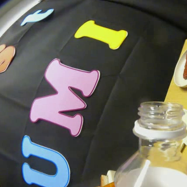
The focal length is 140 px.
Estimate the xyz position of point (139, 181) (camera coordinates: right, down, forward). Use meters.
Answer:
(0.023, 0.063, 0.070)

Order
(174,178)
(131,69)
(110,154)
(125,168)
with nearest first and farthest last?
1. (174,178)
2. (125,168)
3. (110,154)
4. (131,69)

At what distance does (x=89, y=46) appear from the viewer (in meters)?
0.746

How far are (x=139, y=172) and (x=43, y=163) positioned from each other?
0.725m

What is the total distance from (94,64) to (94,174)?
24.05 inches

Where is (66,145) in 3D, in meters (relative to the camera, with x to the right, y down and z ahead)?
(-0.144, 0.262, 0.643)

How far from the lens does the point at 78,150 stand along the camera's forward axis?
630mm

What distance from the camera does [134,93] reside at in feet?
2.170

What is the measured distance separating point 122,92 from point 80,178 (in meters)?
0.521

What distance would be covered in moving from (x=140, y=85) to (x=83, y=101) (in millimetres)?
281

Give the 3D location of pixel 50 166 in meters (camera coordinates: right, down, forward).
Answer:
(-0.263, 0.383, 0.632)

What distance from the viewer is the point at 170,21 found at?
30.85 inches

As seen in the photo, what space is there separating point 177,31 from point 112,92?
635 millimetres

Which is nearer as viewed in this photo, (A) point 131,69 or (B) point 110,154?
(B) point 110,154

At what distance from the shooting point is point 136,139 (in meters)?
0.610

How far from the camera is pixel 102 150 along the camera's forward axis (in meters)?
0.617

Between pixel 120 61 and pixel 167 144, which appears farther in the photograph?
pixel 120 61

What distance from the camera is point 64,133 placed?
0.655 meters

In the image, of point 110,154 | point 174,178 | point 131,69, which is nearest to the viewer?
point 174,178

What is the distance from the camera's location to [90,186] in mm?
584

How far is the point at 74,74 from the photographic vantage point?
70.9cm

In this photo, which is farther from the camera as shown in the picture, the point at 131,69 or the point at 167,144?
the point at 131,69

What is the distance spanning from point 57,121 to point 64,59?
348 mm
